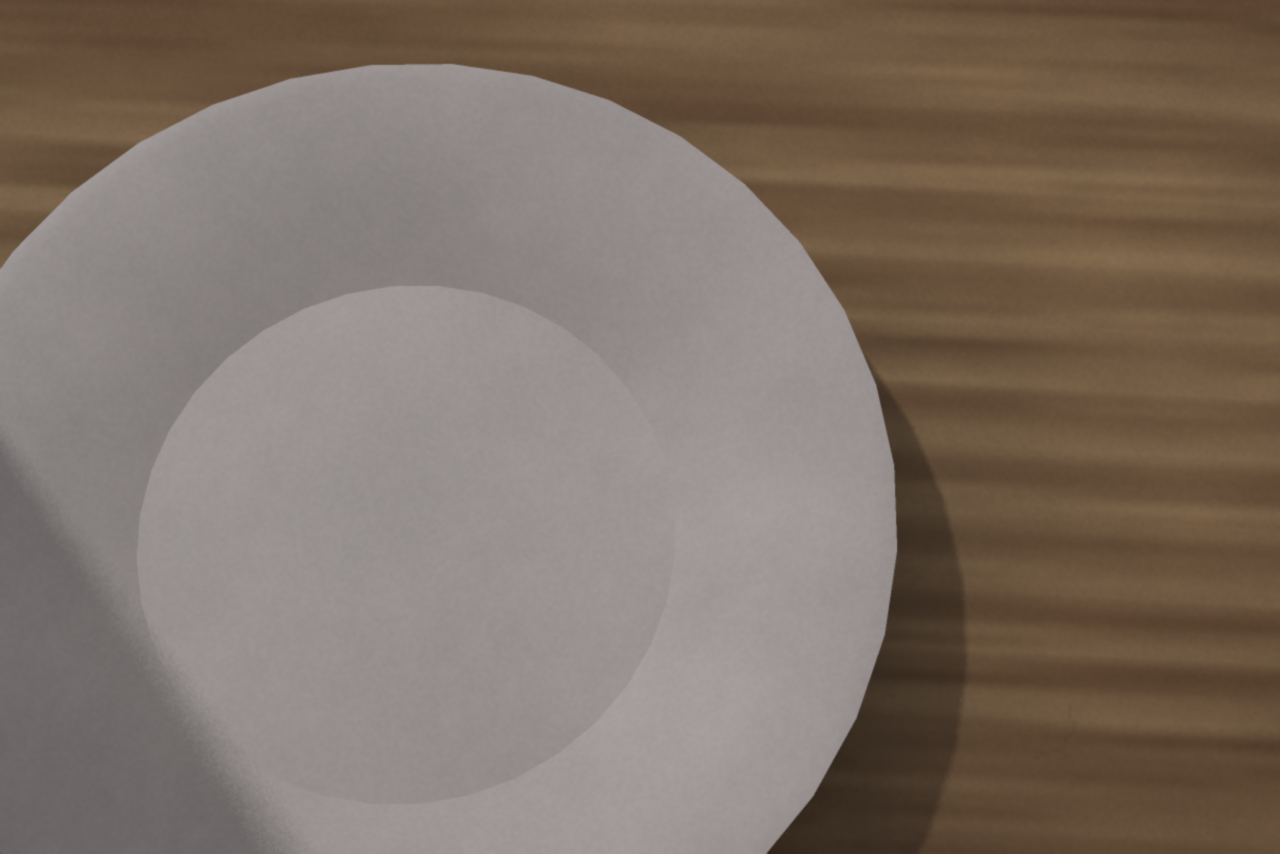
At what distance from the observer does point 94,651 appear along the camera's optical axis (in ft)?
1.10

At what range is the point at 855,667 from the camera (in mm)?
323

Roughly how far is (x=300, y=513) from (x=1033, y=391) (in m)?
0.11

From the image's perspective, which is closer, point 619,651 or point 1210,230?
point 619,651

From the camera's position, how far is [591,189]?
1.153 ft

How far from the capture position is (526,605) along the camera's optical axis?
0.34 m

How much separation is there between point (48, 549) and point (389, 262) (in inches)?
2.61

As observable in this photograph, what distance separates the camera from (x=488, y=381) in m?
0.35

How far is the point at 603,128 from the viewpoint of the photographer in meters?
0.35

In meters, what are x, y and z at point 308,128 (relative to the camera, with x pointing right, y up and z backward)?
(-0.050, 0.045, -0.354)

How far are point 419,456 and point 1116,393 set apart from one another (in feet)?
0.34

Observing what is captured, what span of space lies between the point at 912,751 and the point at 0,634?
0.13 metres

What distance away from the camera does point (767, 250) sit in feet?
1.13

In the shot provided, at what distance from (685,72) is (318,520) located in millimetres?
93

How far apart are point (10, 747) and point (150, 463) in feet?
0.16

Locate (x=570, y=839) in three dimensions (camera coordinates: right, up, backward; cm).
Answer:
(-1.0, -5.7, -32.2)

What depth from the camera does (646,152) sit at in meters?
0.35

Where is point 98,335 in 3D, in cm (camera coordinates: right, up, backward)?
(-8.1, 1.4, -34.7)

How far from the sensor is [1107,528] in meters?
0.34
